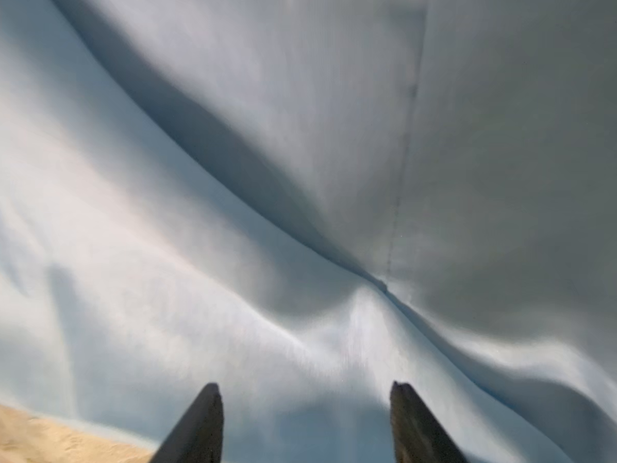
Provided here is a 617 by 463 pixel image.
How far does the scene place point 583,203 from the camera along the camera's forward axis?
0.293ft

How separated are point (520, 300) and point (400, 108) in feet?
0.21

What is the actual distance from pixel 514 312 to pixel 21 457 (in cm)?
29.4

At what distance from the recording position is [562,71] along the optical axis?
0.08 m

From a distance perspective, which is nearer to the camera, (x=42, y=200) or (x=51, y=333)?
(x=42, y=200)

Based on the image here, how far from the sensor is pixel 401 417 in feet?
0.30

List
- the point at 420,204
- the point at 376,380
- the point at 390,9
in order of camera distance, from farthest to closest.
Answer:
1. the point at 376,380
2. the point at 420,204
3. the point at 390,9

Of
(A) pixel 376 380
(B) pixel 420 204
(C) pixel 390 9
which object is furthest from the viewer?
(A) pixel 376 380

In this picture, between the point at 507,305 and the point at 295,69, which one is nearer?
the point at 295,69

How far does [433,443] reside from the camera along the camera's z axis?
7.6 cm

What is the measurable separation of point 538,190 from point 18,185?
13.8cm

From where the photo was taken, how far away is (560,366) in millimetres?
112

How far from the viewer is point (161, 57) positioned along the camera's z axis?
0.281ft

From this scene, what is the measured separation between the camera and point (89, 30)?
8.2cm

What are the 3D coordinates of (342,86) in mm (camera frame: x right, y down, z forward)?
(9, -35, 87)

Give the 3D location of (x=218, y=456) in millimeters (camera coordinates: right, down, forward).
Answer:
(-23, 55, 95)

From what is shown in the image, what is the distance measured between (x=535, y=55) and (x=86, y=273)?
13.6 cm

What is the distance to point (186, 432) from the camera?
0.08 m

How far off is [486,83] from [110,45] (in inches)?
3.66

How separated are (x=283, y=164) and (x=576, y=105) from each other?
7.2 centimetres

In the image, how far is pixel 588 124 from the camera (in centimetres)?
8.1

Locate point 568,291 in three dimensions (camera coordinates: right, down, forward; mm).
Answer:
(74, 16, 101)

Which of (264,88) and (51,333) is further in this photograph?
(51,333)
